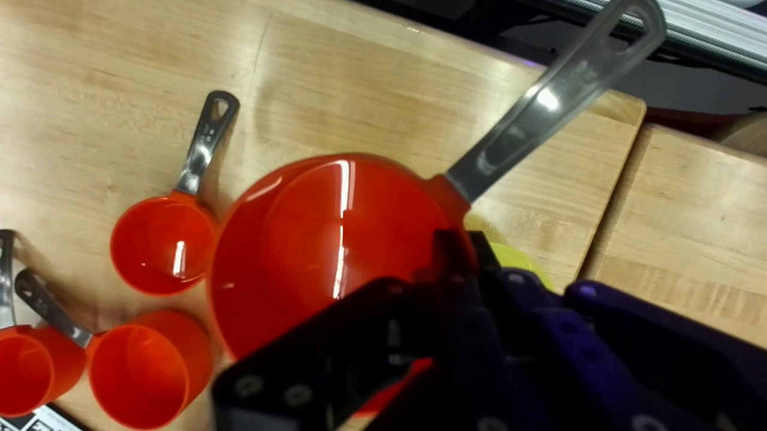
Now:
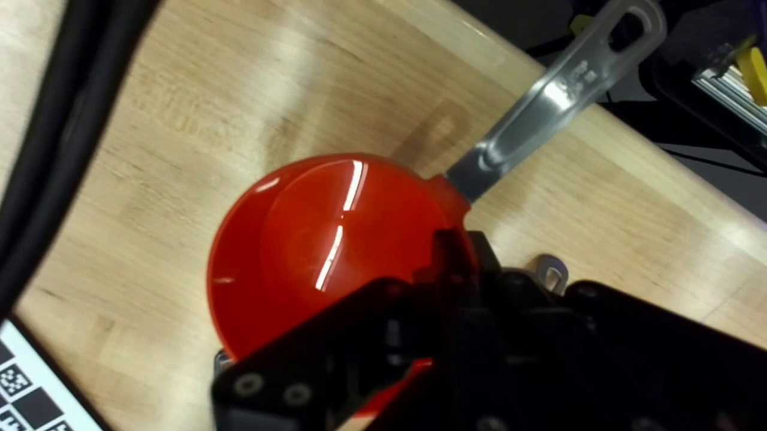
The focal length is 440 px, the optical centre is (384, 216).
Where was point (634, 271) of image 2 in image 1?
[299, 88]
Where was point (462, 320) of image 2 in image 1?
on the gripper
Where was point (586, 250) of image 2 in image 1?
[250, 80]
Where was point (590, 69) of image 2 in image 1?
moved
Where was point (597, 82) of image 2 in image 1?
moved
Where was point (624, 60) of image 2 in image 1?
moved
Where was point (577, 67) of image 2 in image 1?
moved
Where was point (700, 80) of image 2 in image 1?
out of view
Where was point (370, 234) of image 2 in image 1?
moved
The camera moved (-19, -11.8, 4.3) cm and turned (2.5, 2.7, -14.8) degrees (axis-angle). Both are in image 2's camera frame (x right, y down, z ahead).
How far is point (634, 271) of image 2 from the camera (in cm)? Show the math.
Same point in image 1: (299, 88)
Lens distortion: small
With the camera's turn undone = (299, 88) rotated by (-2.5, -2.7, 14.8) degrees = (312, 87)
Disparity in x = 312 - 634 = -322 px
Pixels from centre = 312 - 384 = -72 px
Depth = (focal length * move right - pixels from centre * move ahead) / disparity = (440 * (-19) - (-72) * 4.3) / (-322) = (-8360 - (-309.6)) / (-322) = -8050.4 / (-322) = 25.0 cm
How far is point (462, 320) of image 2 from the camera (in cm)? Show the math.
Same point in image 1: it moves with the camera, so can't triangulate
Depth ≈ 10.0 cm
